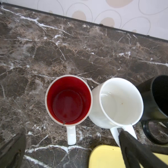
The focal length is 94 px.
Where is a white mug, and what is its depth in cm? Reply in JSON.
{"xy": [120, 102], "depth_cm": 23.8}
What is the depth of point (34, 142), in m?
0.208
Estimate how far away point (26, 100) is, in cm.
23.6
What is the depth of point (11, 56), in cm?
27.1
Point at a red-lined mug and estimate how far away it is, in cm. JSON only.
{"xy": [68, 100], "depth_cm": 23.3}
